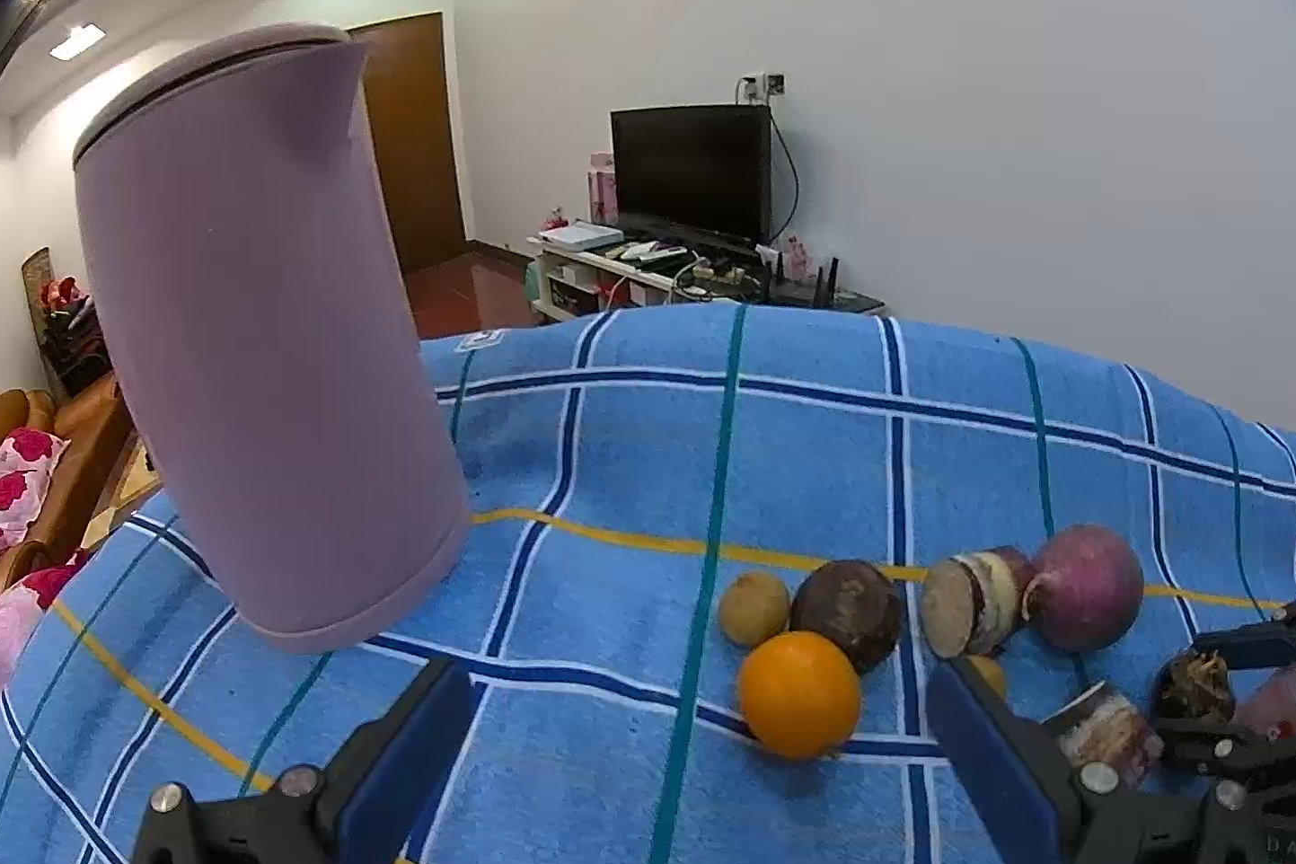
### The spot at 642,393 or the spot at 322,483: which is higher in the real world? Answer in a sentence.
It's the spot at 322,483.

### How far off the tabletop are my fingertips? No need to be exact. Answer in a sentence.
I'd estimate 5 centimeters.

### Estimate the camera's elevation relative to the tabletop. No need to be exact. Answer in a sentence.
It's 16 centimeters up.

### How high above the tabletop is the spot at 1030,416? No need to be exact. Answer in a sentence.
Its height is 3 centimeters.

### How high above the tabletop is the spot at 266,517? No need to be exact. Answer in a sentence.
Its height is 6 centimeters.

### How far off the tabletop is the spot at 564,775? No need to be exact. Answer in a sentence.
It's 0 centimeters up.

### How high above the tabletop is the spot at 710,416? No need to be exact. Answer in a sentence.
Its height is 3 centimeters.

